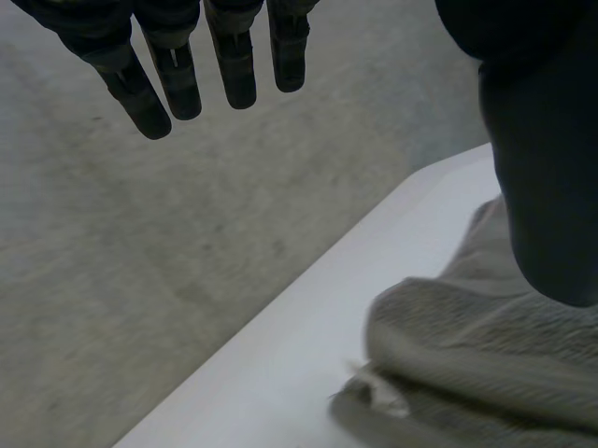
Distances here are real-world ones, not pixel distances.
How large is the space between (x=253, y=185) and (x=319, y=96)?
0.274m

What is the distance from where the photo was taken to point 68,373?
51.3 cm

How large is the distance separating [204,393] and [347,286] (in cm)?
26.1

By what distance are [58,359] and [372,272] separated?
471 millimetres

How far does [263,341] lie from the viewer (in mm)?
565

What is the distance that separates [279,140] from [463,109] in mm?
653

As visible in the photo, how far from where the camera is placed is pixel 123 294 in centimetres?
56.5

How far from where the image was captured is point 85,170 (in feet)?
1.852

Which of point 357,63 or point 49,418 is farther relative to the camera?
point 357,63

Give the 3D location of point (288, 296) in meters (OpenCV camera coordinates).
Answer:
(-0.021, 0.125, 0.663)

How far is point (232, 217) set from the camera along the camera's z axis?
673 millimetres

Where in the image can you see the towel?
(466, 364)

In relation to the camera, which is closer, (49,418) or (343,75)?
(49,418)

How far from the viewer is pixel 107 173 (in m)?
0.580

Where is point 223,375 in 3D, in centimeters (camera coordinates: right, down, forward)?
(-11.1, 21.7, 53.3)

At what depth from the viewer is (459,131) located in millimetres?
1063

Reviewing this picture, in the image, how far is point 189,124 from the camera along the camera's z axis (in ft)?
2.165

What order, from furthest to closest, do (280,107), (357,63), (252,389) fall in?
1. (357,63)
2. (280,107)
3. (252,389)
